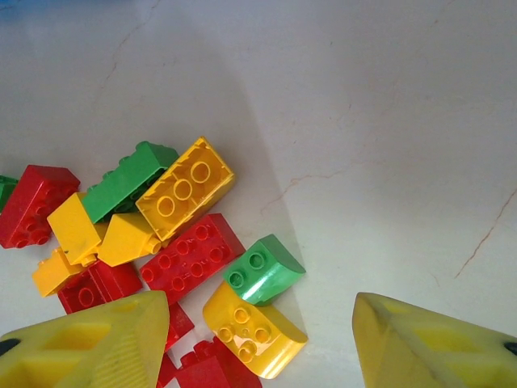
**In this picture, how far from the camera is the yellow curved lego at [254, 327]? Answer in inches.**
7.2 in.

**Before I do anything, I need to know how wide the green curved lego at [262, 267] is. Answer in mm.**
38 mm.

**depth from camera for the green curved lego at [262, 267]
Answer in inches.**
6.8 in.

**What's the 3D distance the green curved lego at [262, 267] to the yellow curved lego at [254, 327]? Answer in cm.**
3.9 cm.

